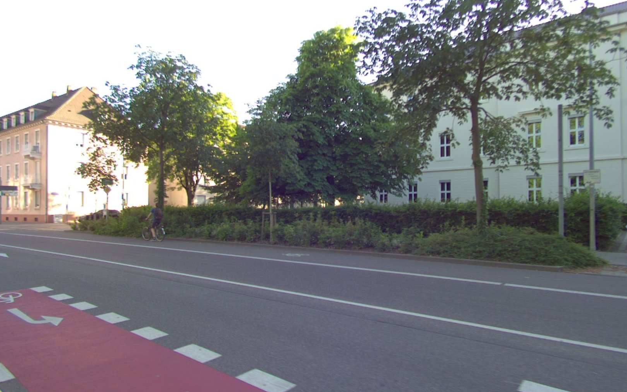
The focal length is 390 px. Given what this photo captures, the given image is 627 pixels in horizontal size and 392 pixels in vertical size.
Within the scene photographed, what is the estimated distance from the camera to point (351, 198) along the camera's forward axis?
25.1 metres

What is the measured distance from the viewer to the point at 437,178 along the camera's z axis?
1354 inches

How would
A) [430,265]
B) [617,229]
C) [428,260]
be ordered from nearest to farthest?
[430,265] → [428,260] → [617,229]

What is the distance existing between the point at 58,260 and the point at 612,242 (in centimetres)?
1852

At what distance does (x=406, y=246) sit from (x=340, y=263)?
11.5ft

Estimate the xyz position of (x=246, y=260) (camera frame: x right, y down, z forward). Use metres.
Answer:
(-1.99, 1.85, 11.34)

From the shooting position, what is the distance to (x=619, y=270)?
394 inches

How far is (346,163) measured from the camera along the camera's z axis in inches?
1008

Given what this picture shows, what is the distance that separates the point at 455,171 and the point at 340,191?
1265cm

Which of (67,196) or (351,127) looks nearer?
(351,127)

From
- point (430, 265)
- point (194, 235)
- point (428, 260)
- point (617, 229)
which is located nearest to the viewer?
point (430, 265)

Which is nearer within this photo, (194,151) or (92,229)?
(194,151)

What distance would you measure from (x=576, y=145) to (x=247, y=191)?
23263mm

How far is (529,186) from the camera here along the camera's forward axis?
29.9 meters

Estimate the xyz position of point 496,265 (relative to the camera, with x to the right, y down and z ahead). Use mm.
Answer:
(4962, 1829, 10656)

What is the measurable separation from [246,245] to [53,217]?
3618 cm

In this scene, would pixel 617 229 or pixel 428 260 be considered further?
pixel 617 229

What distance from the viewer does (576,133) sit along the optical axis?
2799cm

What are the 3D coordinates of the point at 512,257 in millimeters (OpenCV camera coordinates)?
(5472, 1640, 10816)

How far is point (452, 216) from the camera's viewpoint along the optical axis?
688 inches

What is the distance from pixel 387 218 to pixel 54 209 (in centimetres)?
3984

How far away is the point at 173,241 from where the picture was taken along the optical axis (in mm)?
19441

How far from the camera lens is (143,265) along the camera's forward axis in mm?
9975
